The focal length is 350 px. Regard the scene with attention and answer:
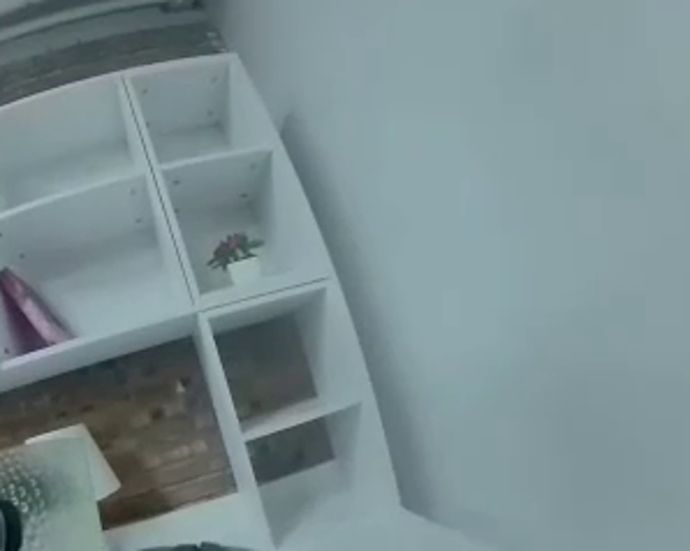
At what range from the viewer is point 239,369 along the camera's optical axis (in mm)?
886

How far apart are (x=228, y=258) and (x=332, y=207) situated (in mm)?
363

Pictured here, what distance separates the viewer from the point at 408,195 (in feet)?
2.469

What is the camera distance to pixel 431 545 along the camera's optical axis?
49.9 centimetres

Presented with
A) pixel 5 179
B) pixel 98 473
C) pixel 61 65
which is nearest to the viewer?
pixel 98 473

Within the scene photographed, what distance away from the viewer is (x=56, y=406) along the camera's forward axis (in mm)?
629

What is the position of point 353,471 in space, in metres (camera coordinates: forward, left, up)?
(0.756, -0.044, -0.444)

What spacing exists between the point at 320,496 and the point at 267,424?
0.330 metres

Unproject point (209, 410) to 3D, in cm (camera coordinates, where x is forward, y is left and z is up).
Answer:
(80.9, 33.6, -34.5)

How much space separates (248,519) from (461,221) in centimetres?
73.4

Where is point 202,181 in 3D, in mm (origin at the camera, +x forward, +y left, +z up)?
(776, 308, 228)

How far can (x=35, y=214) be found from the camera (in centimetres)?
54.3

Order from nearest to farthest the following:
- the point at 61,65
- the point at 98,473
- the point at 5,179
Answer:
1. the point at 98,473
2. the point at 5,179
3. the point at 61,65

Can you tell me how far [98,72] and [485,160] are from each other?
1256mm

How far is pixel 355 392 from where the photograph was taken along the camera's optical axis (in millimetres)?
697

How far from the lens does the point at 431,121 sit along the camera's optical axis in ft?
2.167

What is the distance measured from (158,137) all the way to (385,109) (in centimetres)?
63.1

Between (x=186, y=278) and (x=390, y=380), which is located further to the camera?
(x=390, y=380)

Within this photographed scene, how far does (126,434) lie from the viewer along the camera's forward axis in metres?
0.691

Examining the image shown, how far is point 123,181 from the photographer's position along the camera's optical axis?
0.629 meters

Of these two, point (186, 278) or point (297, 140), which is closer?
point (186, 278)

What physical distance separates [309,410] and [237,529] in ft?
1.081

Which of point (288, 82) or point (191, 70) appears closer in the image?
point (191, 70)
